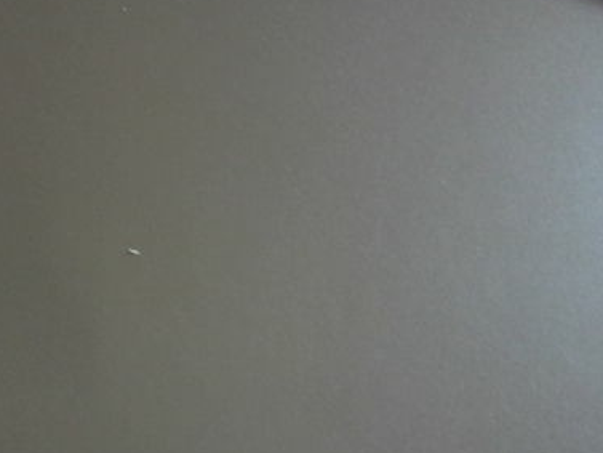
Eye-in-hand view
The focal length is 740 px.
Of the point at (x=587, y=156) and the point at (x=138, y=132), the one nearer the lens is the point at (x=138, y=132).
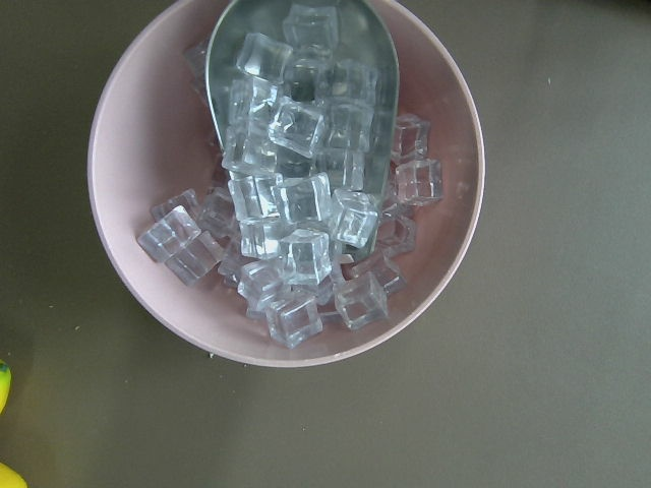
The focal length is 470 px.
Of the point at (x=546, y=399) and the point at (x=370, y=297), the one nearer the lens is the point at (x=370, y=297).
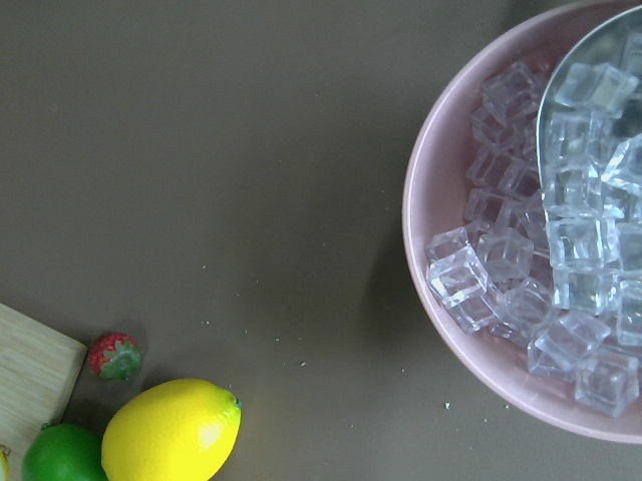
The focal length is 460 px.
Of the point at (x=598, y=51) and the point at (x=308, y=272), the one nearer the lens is the point at (x=598, y=51).
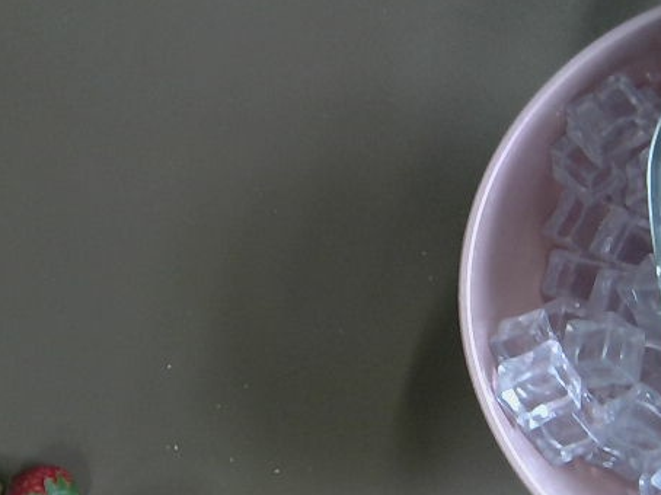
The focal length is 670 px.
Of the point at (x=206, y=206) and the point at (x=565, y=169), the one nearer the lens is the point at (x=565, y=169).
